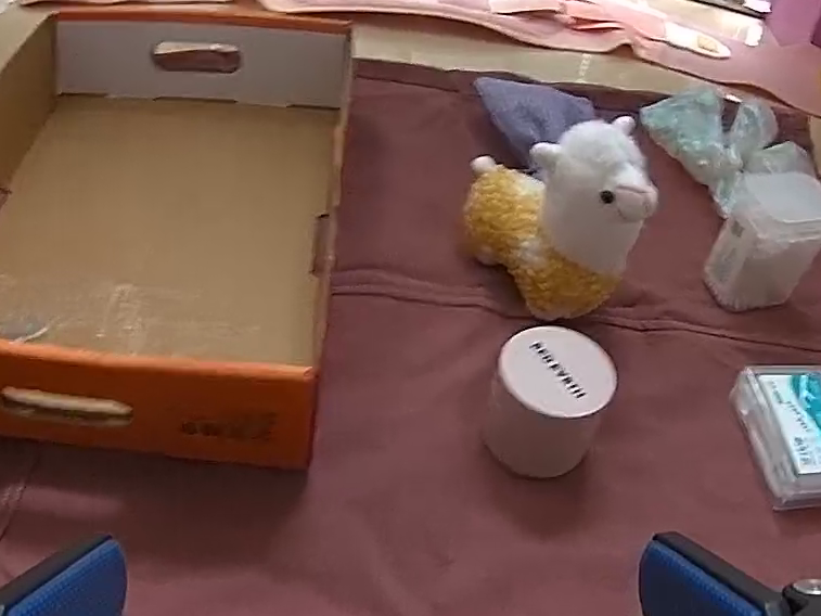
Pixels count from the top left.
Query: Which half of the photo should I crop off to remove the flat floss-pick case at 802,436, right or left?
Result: right
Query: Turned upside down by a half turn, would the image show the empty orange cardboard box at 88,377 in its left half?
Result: no
